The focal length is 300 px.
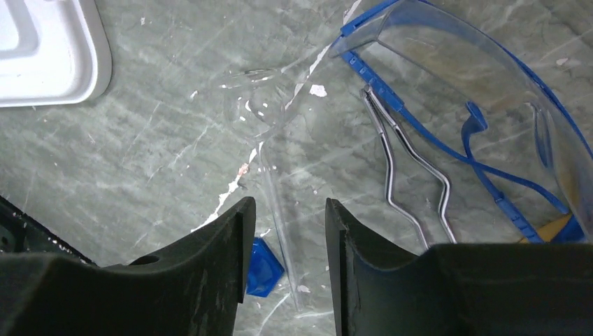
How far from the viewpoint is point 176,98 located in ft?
0.596

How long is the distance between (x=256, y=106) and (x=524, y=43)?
0.129 metres

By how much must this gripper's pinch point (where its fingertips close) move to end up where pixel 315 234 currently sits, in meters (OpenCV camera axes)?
(0.014, 0.025, 0.047)

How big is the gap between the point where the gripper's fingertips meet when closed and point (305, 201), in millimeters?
40

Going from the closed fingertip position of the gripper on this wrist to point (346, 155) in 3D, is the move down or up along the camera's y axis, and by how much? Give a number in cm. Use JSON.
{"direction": "up", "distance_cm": 2.5}

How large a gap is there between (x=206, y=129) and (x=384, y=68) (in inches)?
4.26

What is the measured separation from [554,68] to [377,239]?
0.369ft

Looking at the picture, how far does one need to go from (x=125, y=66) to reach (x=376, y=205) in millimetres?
172

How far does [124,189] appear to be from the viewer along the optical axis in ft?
0.743

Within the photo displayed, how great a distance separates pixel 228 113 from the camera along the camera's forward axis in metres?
0.177

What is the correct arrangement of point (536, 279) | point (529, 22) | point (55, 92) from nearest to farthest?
1. point (536, 279)
2. point (529, 22)
3. point (55, 92)

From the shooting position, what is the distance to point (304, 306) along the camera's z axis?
227 mm

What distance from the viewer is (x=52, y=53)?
0.177 m

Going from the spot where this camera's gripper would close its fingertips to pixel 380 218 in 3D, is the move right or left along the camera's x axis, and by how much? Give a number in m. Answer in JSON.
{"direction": "right", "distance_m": 0.052}

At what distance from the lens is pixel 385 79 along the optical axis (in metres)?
0.147

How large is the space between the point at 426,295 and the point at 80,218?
0.299 meters

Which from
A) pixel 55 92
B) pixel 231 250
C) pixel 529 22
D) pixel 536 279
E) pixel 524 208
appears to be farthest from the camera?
pixel 55 92

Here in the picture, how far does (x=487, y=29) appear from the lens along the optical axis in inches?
5.04

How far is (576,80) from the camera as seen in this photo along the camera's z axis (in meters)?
0.127

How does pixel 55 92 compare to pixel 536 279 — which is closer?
pixel 536 279

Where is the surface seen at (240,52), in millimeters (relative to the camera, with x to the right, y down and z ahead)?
(-32, -60, 160)

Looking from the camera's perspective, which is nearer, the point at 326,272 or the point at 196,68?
the point at 196,68

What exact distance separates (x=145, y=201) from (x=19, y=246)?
0.563 feet

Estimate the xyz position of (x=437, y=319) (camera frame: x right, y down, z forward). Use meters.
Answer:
(0.016, 0.018, 0.036)

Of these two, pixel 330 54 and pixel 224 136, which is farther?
pixel 224 136

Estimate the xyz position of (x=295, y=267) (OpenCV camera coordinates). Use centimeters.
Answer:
(-0.5, 7.1, 21.3)

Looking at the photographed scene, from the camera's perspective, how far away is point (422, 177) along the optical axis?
162 millimetres
